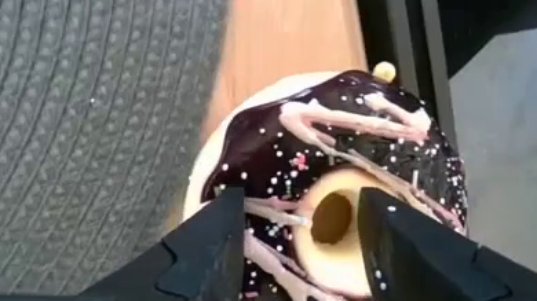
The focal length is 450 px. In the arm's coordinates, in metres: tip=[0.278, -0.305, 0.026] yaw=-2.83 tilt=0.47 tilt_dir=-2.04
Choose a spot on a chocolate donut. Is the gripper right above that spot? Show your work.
Chocolate donut: at (355, 153)
Spot straight below the gripper: (289, 207)
Gap right in the image ≈ 0.013 m
Gap up in the image ≈ 0.014 m
Image right, in the arm's axes = (cos(yaw), sin(yaw)) = (cos(-2.83), sin(-2.83)) = (-0.952, -0.307)
Image up, in the arm's axes = (-sin(yaw), cos(yaw)) = (0.307, -0.952)
Move = gap right · image right + gap up · image up = 0.013 · (-0.952, -0.307) + 0.014 · (0.307, -0.952) = (-0.008, -0.017) m
New position = tip + move = (0.278, -0.305) + (-0.008, -0.017) = (0.270, -0.322) m
Length of the move = √((-0.008)² + (-0.017)²) = 0.019 m
Lined up (within 0.02 m)? 0.019 < 0.02, so yes
